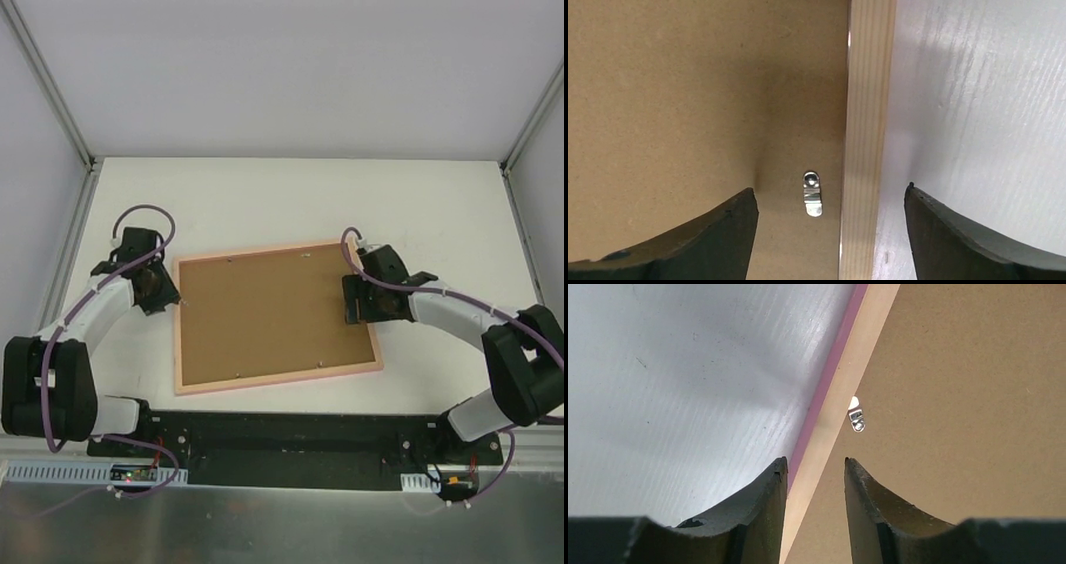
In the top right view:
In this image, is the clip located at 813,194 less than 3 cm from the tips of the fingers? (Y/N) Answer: Y
